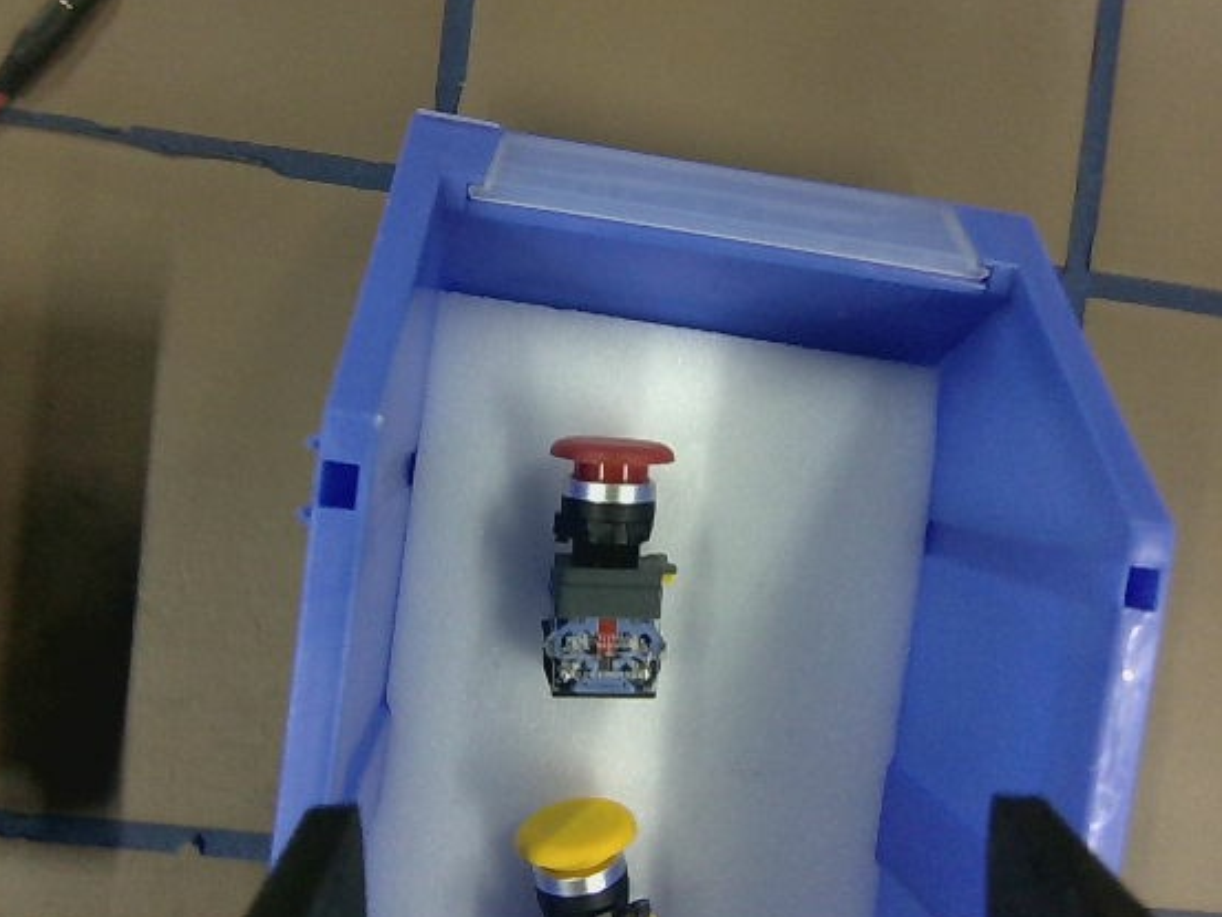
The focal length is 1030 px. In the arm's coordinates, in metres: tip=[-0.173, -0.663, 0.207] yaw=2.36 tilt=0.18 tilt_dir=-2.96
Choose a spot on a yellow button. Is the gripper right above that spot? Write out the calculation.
Yellow button: at (573, 838)
Going straight down, the gripper lands at: (585, 663)
Offset right in the image ≈ -0.004 m
Offset up in the image ≈ -0.054 m
Image right, in the arm's axes = (cos(yaw), sin(yaw)) = (cos(2.36), sin(2.36)) = (-0.710, 0.704)
Image up, in the arm's axes = (-sin(yaw), cos(yaw)) = (-0.704, -0.710)
Move = offset right × image right + offset up × image up = -0.004 × (-0.710, 0.704) + (-0.054) × (-0.704, -0.710) = (0.041, 0.036) m
New position = tip + move = (-0.173, -0.663) + (0.041, 0.036) = (-0.132, -0.627) m
Distance to move = √(0.041² + 0.036²) = 0.055 m
Lined up (within 0.02 m)? 0.055 ≥ 0.02, so no
